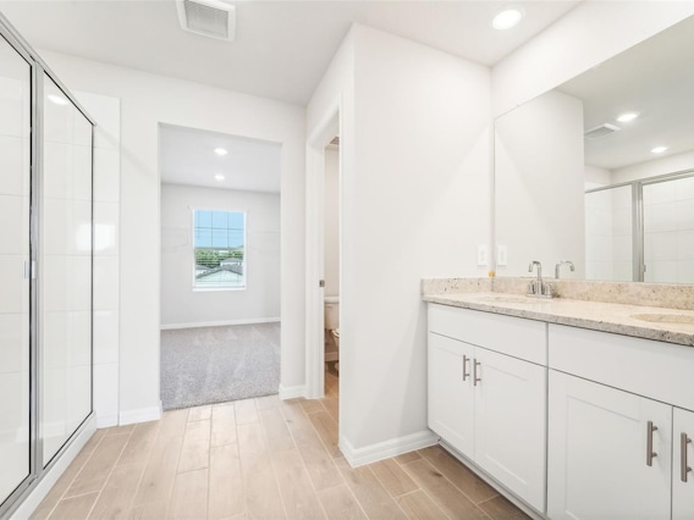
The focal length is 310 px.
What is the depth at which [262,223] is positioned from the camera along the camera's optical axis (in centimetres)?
626

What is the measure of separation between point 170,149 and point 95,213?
7.27 feet

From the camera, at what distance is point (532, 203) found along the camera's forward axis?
196 cm

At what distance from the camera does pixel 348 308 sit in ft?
5.91

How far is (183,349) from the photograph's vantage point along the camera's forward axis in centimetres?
426

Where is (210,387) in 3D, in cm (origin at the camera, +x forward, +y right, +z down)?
(288, -121, 114)

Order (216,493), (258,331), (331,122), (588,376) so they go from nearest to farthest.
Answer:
(588,376), (216,493), (331,122), (258,331)

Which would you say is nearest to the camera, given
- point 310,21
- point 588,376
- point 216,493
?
point 588,376

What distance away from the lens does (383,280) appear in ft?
5.87

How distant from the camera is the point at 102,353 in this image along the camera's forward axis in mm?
2168

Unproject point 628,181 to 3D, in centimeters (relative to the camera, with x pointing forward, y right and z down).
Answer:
(150, 140, -39)

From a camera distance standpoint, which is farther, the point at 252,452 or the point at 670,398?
the point at 252,452

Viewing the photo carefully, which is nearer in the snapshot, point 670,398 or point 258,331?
point 670,398

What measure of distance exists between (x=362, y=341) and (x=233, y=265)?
5.05 m

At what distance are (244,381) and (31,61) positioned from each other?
103 inches

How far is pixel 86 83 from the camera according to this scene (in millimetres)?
2208

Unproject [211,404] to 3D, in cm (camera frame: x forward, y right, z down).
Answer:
(253, -105, 114)

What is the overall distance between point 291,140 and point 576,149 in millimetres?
2071

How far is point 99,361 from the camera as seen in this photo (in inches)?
85.1

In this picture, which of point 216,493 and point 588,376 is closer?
point 588,376

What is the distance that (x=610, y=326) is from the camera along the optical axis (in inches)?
38.4

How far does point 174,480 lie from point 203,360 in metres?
2.26

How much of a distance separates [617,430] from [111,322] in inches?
108
